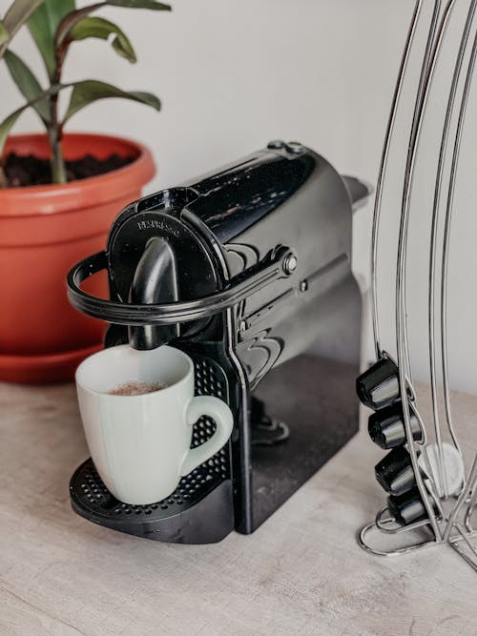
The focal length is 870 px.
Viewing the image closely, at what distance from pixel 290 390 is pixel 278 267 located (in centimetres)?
11

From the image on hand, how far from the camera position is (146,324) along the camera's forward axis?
520mm

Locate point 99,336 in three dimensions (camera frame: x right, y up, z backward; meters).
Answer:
(-0.13, -0.02, -0.85)

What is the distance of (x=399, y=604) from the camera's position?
0.55 meters

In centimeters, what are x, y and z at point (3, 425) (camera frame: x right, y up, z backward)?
(-21, -10, -77)

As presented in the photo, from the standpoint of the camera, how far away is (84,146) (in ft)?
3.09

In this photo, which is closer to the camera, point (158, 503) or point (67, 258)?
point (158, 503)

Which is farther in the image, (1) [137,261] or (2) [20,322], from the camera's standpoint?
(2) [20,322]

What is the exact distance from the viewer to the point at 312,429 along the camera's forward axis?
69 centimetres

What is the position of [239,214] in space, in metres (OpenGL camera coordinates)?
(0.00, 0.07, -0.57)

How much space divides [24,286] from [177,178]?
242 millimetres

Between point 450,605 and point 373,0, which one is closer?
point 450,605

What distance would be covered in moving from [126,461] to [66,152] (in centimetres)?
49

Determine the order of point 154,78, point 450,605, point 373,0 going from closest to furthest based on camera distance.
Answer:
point 450,605 < point 373,0 < point 154,78

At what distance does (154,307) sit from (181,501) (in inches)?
5.7

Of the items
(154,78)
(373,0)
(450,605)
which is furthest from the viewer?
(154,78)

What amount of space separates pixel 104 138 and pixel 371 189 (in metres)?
0.34

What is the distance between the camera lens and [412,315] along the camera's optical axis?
80cm

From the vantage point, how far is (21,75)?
0.80 meters

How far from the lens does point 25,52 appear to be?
104cm

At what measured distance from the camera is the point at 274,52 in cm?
83

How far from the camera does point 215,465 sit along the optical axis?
1.98 ft

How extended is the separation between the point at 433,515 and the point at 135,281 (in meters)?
0.25
